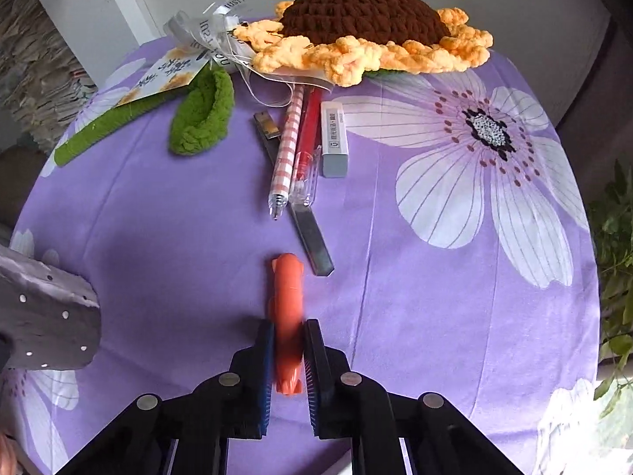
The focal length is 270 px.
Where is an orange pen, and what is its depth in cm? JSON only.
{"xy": [288, 292], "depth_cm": 12.8}
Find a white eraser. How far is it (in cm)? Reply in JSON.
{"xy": [335, 138], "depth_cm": 15.5}
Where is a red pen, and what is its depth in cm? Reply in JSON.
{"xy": [307, 134], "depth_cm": 15.8}
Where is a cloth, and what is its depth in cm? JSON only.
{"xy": [421, 331], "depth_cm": 12.1}
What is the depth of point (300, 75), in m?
0.15
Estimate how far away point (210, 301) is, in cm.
14.1
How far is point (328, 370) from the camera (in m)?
0.09
